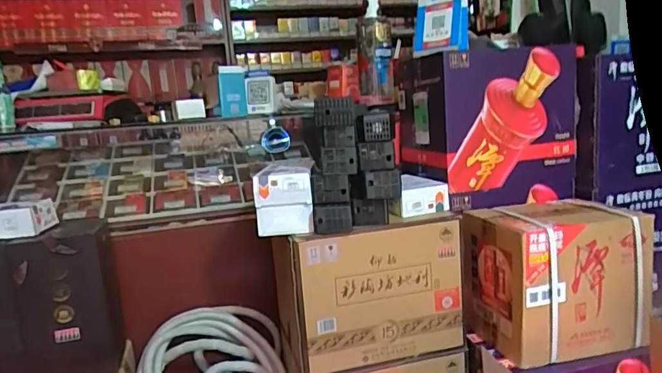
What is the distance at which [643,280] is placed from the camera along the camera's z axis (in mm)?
1002

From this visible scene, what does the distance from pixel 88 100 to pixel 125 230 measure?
1.153 ft

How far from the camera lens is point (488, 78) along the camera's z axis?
3.619 feet

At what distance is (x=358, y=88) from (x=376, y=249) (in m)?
0.66

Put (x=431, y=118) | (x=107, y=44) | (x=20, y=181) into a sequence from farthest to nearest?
(x=107, y=44) > (x=20, y=181) > (x=431, y=118)

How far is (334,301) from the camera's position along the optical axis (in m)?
1.02

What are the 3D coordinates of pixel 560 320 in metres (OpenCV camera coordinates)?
(0.463, 0.271, 0.969)

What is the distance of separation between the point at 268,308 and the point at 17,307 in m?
0.62

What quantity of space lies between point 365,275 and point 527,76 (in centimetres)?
59.8

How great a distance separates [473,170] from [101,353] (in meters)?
0.97

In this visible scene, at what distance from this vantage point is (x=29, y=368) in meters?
1.08

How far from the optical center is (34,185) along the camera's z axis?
4.325 feet

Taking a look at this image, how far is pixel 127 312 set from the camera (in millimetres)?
1306

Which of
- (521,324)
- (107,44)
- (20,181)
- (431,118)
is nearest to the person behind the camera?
(521,324)

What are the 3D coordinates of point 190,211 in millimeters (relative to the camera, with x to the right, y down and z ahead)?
(-386, 70, 1320)

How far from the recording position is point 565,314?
966 mm

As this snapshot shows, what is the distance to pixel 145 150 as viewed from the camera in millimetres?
1462

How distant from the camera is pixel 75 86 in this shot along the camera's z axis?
1.29 m

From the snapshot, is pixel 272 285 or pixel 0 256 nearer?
pixel 0 256

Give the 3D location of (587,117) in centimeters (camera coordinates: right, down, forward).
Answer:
(62.2, -16.7, 116.3)

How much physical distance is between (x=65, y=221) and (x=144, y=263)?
226 millimetres

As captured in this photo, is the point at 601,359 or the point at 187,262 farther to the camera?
the point at 187,262

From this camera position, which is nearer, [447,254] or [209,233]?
[447,254]
